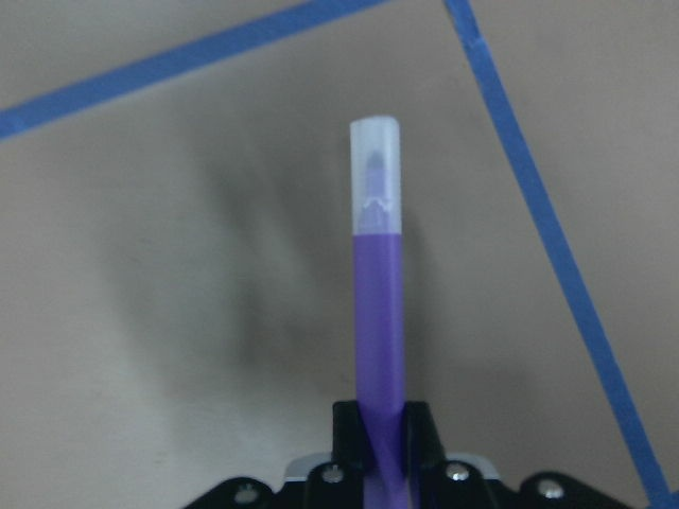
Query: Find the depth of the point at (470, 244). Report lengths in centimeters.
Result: 19.7 centimeters.
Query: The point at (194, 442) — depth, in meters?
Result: 0.182 meters.
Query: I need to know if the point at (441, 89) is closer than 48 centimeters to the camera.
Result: Yes.
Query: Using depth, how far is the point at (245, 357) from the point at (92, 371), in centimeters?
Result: 5.4 centimeters.
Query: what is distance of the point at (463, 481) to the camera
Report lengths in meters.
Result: 0.109 meters.
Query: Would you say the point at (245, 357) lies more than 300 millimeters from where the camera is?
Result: No.
